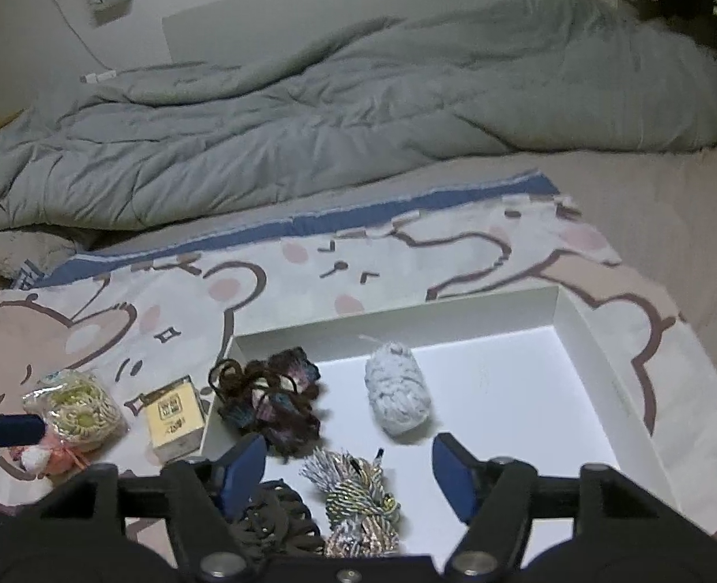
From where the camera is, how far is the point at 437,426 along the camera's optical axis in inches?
12.87

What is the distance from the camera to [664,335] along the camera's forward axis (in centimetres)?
33.2

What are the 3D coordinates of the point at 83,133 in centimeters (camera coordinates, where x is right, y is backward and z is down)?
(-61.1, -77.2, -37.1)

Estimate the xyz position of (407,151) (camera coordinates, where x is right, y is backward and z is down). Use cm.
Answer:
(8.8, -74.2, -25.3)

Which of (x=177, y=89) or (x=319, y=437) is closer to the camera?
(x=319, y=437)

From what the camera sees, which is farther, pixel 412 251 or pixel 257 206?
pixel 257 206

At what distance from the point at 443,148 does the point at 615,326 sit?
1.607 feet

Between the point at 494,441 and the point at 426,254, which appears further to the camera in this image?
the point at 426,254

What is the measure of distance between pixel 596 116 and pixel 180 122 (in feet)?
2.82

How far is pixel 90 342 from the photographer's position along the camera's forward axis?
491 mm

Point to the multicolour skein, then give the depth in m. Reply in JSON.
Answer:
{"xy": [361, 497], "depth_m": 0.254}

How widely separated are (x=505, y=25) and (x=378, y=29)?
0.32m

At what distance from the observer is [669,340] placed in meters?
0.33

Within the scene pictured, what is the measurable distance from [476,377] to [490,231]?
24.2 cm

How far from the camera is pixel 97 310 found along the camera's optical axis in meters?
0.54

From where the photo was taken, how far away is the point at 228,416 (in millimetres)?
326

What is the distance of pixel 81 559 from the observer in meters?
0.04

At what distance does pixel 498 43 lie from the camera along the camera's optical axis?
0.87 meters
